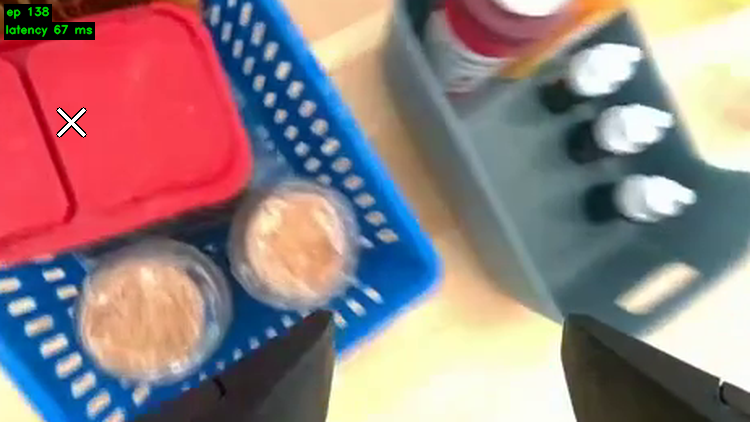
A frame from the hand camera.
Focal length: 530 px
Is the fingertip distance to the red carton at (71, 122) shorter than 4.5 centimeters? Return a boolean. False
